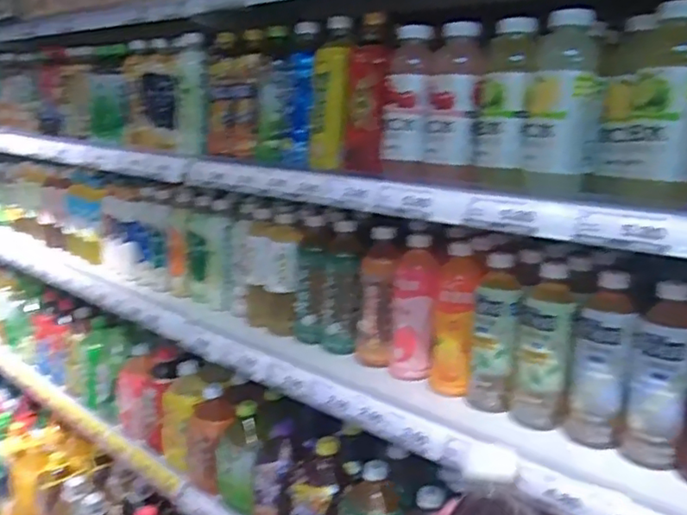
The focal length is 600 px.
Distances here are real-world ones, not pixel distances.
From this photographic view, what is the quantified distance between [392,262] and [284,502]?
43.8 cm

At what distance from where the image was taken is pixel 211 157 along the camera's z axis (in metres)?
1.018

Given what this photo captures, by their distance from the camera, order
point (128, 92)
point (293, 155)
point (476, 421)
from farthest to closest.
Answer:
1. point (128, 92)
2. point (293, 155)
3. point (476, 421)

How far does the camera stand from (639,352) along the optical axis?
0.678m

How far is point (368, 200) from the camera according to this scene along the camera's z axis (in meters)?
0.790

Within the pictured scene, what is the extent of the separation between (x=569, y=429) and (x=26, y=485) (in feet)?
4.314

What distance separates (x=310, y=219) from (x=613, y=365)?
522mm

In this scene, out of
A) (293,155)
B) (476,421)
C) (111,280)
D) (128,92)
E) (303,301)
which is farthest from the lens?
(111,280)

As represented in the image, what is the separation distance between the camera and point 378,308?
92.4cm

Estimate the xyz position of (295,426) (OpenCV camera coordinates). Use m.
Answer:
(-0.083, 0.294, 1.049)

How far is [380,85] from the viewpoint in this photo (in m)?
0.785

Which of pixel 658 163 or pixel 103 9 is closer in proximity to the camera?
pixel 658 163

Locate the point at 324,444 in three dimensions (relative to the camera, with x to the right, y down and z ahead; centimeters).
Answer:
(-3.1, 29.9, 96.2)

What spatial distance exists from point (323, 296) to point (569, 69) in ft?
1.682

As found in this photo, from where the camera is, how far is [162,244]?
4.220 ft

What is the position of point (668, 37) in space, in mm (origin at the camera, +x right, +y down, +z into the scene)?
(316, -214, 585)

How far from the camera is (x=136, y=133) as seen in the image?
117.2cm

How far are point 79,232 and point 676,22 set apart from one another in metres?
1.343

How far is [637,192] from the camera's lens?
2.051 ft

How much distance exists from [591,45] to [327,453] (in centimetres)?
68.6

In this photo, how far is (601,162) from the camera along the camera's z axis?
0.677 m

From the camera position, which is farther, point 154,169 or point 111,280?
point 111,280

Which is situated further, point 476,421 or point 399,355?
point 399,355
